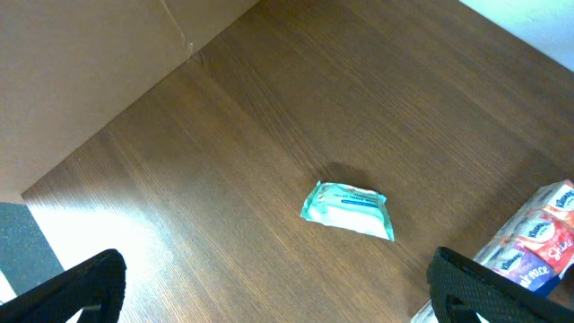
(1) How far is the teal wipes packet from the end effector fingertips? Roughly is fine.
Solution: 306 mm
